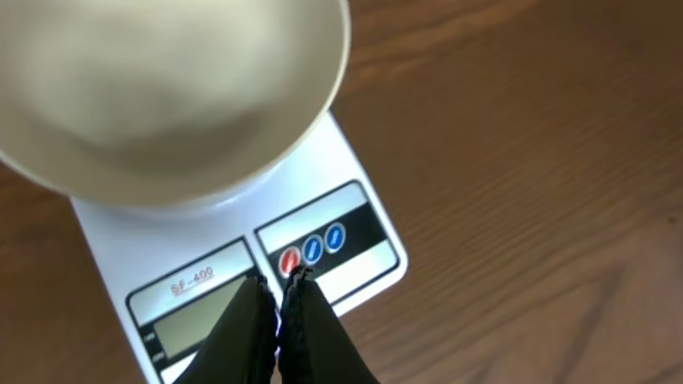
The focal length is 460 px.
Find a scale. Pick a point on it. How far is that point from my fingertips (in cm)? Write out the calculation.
Where the fingertips would meet: at (277, 307), depth ≈ 9.5 cm
Scale: at (305, 216), depth ≈ 25.7 cm
Forward = object depth - fingertip depth = 25.7 - 9.5 = 16.2 cm
Right of the fingertips ≈ 1.3 cm
Down from the fingertips ≈ 0.7 cm
Straight-line distance = √(forward² + right² + down²) = √(16.2² + 1.3² + 0.7²) = 16.3 cm
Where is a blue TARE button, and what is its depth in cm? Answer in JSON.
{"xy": [337, 229], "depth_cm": 25.8}
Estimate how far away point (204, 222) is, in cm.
24.7
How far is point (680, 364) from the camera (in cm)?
27.6
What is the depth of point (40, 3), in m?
0.232
